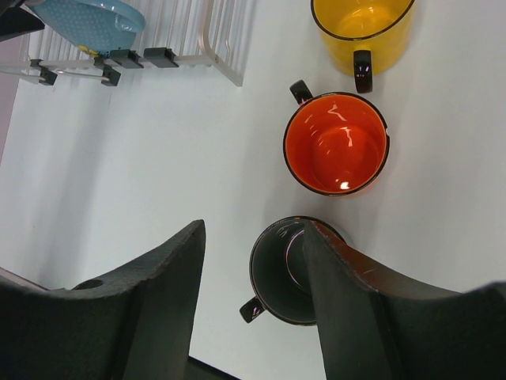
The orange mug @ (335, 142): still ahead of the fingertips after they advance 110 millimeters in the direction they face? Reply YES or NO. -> YES
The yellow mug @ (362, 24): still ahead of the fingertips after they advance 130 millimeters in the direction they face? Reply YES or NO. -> YES
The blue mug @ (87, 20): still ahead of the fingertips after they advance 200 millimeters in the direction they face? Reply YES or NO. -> YES
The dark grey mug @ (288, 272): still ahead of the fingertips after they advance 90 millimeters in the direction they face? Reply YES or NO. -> NO
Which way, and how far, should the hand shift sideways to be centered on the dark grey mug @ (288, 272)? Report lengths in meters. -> right: 0.035 meters
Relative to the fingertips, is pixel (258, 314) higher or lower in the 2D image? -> lower
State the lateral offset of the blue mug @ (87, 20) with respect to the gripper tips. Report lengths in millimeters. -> left: 211 millimeters
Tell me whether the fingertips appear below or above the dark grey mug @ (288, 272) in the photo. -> above
